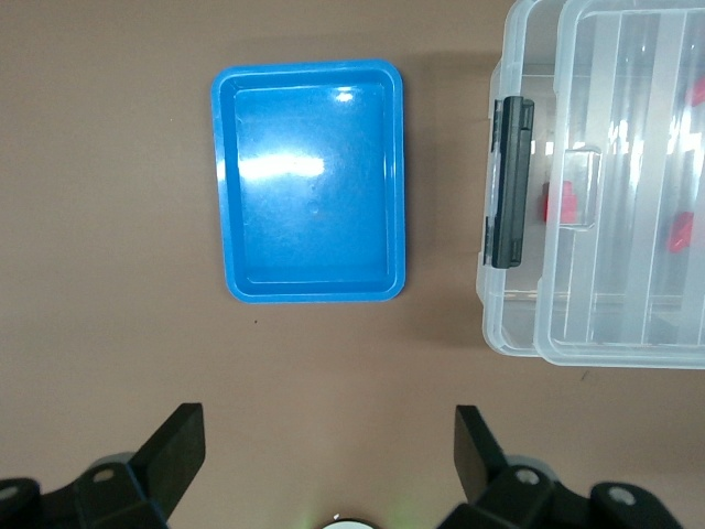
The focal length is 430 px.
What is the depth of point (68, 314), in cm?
68.0
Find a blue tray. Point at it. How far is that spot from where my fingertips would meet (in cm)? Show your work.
Where the fingertips would meet: at (329, 430), depth ≈ 16.4 cm
Blue tray: at (310, 135), depth ≈ 61.5 cm
Forward = object depth - fingertip depth = 61.5 - 16.4 = 45.1 cm
Right of the fingertips ≈ -5.6 cm
Down from the fingertips ≈ -25.6 cm
Total distance = sqrt(forward^2 + right^2 + down^2) = sqrt(45.1^2 + (-5.6)^2 + (-25.6)^2) = 52.2 cm
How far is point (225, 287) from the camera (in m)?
0.66
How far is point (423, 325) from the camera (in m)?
0.66
